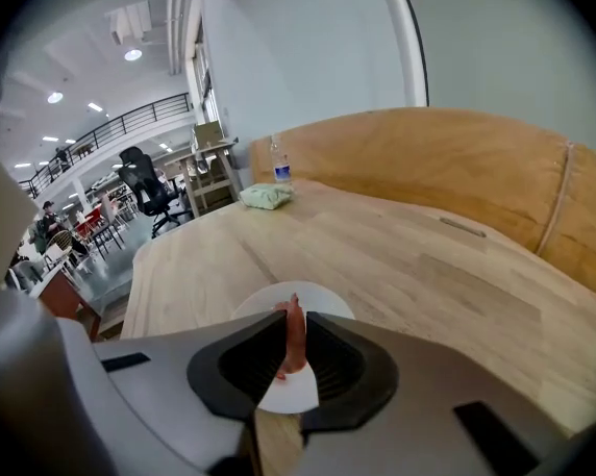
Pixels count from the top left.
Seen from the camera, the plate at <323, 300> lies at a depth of 198 millimeters.
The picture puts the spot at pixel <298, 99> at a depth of 652 millimeters.
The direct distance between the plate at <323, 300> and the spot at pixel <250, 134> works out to 1533 millimeters.
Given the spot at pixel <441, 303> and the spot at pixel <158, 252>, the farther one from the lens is the spot at pixel <158, 252>.
